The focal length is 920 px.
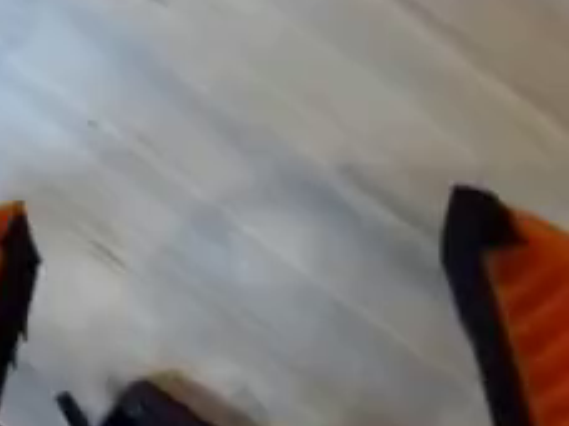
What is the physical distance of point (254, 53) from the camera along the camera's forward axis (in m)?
0.495

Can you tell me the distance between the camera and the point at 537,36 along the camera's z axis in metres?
0.501

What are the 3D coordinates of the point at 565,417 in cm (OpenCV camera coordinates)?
(3.4, 2.5, 11.5)

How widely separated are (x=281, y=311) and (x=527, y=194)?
14.7cm

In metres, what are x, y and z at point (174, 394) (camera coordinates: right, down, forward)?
(-0.061, 0.101, 0.506)

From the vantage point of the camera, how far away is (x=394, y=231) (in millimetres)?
506

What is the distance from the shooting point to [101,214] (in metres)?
0.497

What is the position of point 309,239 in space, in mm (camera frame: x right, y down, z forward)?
(13, 14, 503)

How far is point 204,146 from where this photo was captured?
1.630ft

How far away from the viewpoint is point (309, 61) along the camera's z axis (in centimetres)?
49.6

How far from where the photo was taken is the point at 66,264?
19.60 inches

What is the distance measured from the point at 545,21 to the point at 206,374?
264 mm

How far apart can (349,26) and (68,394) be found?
253 millimetres

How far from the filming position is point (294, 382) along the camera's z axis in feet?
1.669

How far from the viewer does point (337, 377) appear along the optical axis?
510 mm

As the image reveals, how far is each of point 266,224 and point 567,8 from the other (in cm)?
19.7

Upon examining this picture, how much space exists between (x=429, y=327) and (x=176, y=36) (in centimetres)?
21.0

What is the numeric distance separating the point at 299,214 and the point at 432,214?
0.072m
